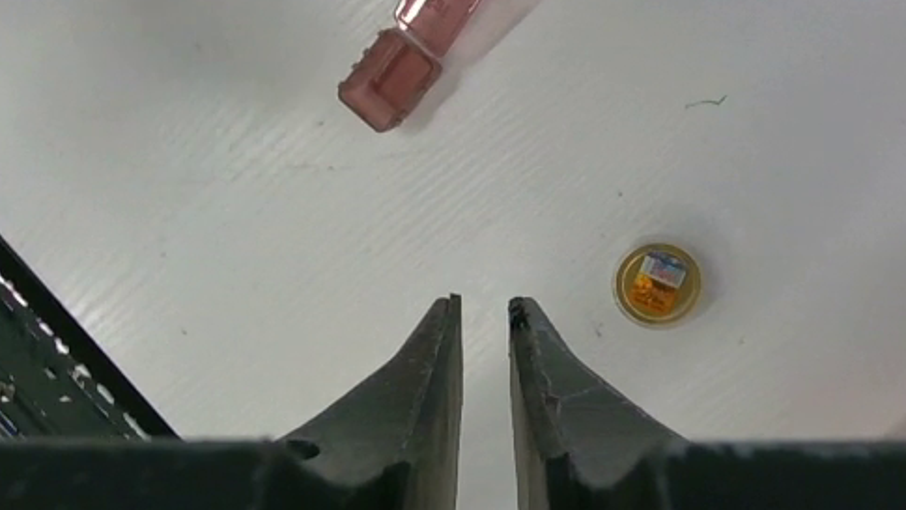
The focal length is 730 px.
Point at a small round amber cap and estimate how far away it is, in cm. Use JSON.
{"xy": [658, 284], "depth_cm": 30.8}
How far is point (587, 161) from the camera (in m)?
0.32
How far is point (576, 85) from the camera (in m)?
0.31
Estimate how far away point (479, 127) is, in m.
0.32
